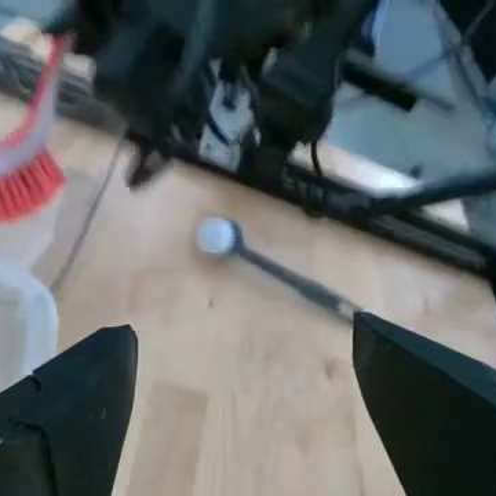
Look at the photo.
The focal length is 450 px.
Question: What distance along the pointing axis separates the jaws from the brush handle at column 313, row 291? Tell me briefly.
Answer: Something like 33.2 cm.

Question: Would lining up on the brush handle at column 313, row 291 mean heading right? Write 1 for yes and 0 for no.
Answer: 1

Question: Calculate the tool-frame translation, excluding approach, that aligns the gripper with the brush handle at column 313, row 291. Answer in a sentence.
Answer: Move 10.9 cm to the right and 14.4 cm down.

